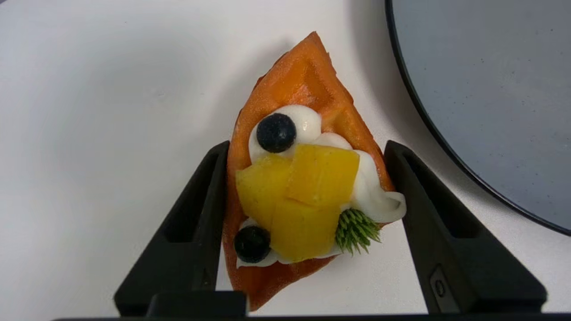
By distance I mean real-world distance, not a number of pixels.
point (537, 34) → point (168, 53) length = 18.2 centimetres.
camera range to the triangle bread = 9.1 centimetres.
